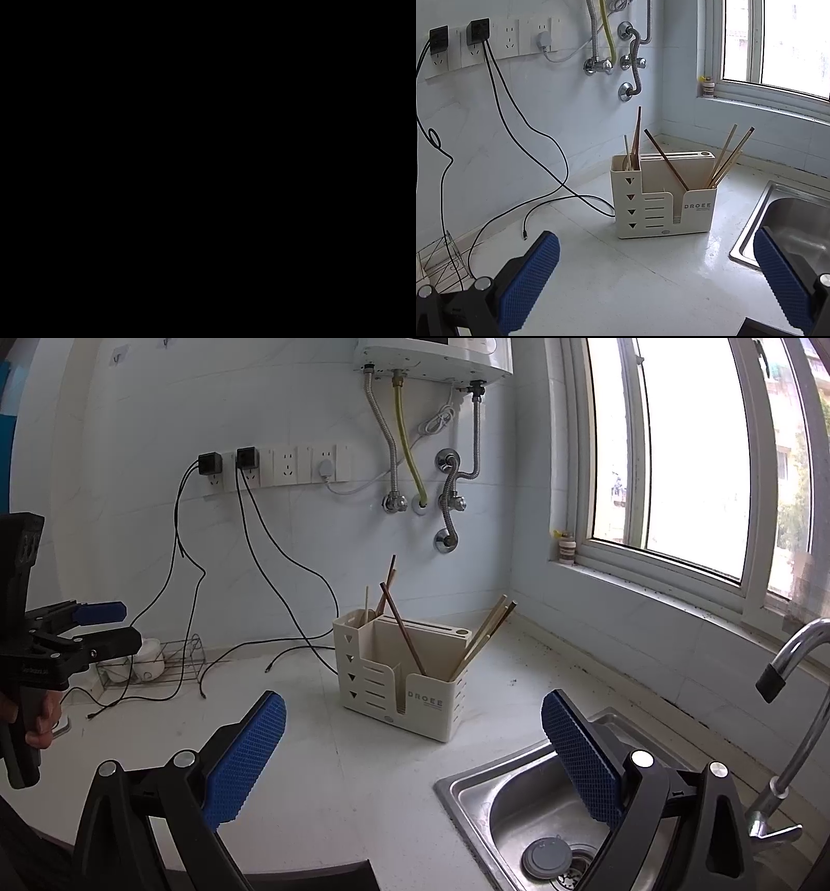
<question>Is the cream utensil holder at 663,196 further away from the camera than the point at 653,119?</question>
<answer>no</answer>
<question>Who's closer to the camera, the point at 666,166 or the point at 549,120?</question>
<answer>the point at 666,166</answer>
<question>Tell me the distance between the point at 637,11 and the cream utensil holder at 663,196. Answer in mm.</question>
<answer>approx. 623 mm</answer>
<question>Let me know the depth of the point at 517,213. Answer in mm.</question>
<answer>approx. 592 mm</answer>
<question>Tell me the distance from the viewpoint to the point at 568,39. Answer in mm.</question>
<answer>approx. 556 mm</answer>
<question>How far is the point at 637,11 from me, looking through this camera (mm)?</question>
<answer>approx. 684 mm</answer>
